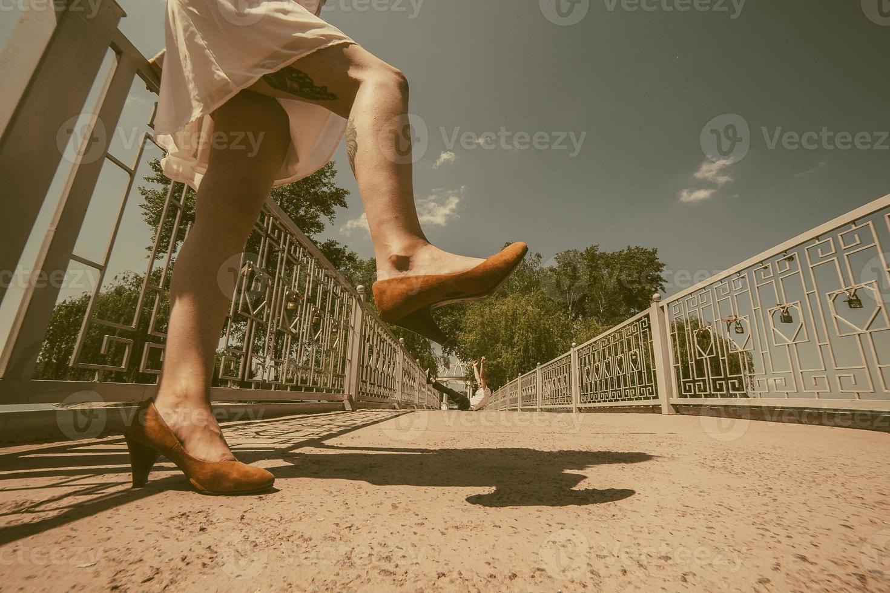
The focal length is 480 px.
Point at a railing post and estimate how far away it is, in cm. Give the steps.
Location: (354, 353)
Opposite edges: (350, 411), (361, 285)
Apparent span = sqrt((361 - 350)^2 + (411 - 285)^2) = 126 px
Real span ≈ 115.0 cm
Depth = focal length * real span / apparent span = 480 * 115.0 / 126 = 438.1 cm
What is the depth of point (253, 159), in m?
1.367
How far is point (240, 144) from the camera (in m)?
1.367
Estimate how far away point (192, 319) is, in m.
1.238
